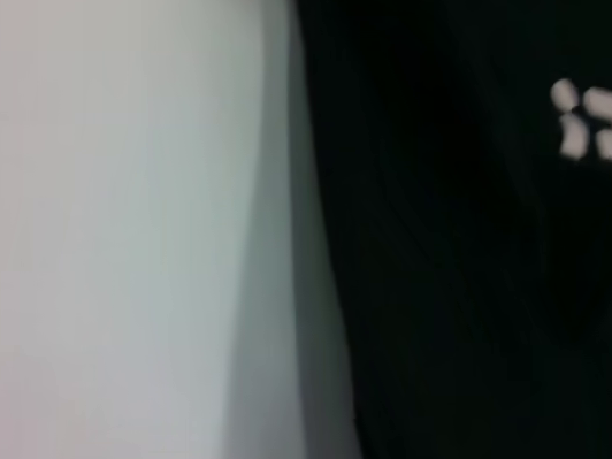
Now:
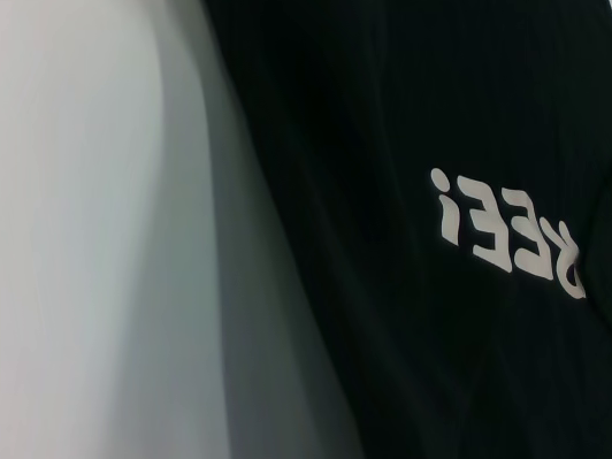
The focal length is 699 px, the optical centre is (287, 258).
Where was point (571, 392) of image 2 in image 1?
out of view
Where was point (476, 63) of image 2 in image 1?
out of view
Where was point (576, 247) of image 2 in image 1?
out of view
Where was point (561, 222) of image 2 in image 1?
out of view
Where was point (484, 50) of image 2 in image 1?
out of view
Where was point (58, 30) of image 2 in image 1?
out of view
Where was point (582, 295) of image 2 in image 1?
out of view
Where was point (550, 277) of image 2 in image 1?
out of view
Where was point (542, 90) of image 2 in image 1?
out of view
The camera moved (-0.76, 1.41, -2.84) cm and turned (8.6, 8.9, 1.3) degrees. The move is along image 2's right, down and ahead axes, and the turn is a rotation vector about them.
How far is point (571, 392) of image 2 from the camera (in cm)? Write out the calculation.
Match in image 1: out of view, so can't triangulate
Depth: about 36.4 cm
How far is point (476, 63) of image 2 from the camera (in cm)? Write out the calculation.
Match in image 1: out of view, so can't triangulate
Depth: about 42.9 cm
